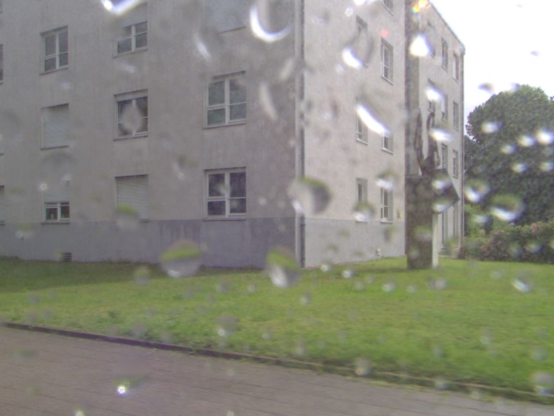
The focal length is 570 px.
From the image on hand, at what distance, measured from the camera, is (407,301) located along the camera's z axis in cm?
1008

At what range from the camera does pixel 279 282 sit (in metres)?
12.7

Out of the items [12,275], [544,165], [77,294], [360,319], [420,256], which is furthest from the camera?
[544,165]

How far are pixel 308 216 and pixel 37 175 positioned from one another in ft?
36.4

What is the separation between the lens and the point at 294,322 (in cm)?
762

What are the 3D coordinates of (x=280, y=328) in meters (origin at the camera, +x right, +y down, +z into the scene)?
(0.03, 1.46, 7.20)

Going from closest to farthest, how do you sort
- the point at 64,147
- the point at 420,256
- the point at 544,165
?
1. the point at 420,256
2. the point at 64,147
3. the point at 544,165

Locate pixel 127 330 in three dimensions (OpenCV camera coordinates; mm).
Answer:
(-1936, 1510, 7197)

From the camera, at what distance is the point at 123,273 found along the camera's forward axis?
14.6 meters

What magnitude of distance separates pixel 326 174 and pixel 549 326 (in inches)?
424

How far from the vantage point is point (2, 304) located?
9256mm

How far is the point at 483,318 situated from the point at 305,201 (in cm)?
860

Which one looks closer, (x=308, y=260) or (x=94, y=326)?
(x=94, y=326)

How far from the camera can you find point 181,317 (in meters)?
7.99

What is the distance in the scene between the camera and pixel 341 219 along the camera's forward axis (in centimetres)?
1898

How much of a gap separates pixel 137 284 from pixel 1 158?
43.6 ft

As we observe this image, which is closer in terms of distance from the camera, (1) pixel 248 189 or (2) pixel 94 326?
(2) pixel 94 326

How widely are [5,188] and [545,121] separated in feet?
200

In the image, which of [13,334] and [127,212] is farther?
[127,212]

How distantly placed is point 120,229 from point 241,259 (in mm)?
4929

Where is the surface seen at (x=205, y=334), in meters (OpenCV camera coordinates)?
(-0.86, 1.46, 6.78)

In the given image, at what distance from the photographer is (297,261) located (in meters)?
16.1

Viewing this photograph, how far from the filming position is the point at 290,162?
16.2 metres
